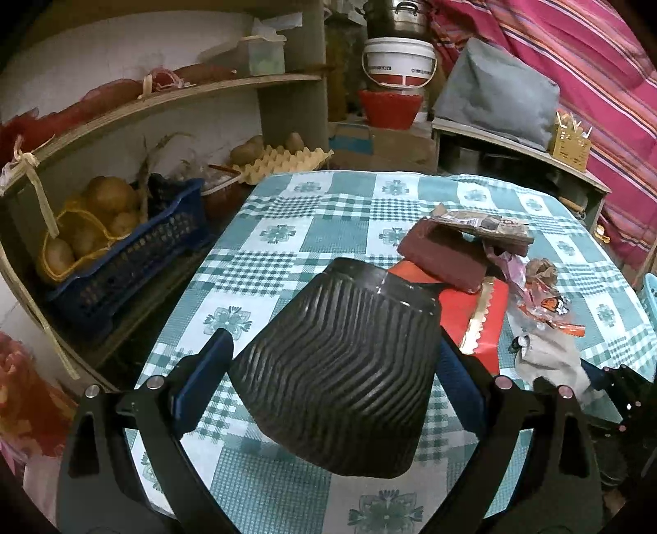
Relative to the camera, is point (424, 464) nearer than point (329, 212)?

Yes.

Relative to the camera, is point (499, 343) nearer than point (434, 159)?

Yes.

Relative to the camera, is point (359, 277) nearer than point (377, 208)?

Yes.

Quick one: depth of point (310, 448)? A rough figure will do.

~0.07 meters.

Point (499, 343) to point (434, 159), how far? A rough figure will do.

~0.63 meters.

